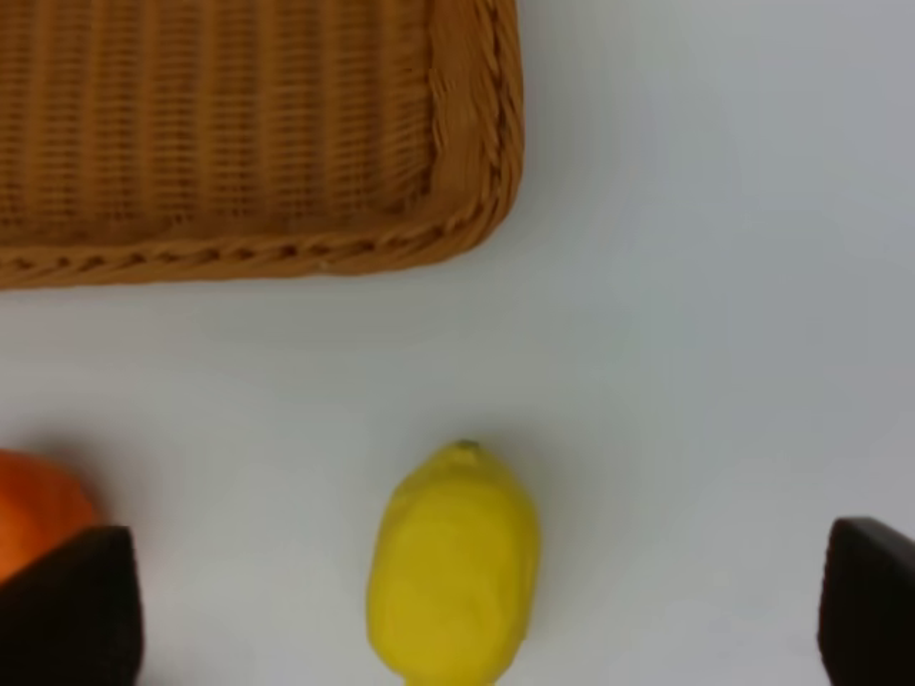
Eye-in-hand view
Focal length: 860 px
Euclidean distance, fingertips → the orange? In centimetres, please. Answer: 24.1
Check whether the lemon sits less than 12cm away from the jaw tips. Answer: no
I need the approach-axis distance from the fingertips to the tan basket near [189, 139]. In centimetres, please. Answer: 26.0
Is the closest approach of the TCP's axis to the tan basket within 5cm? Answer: no
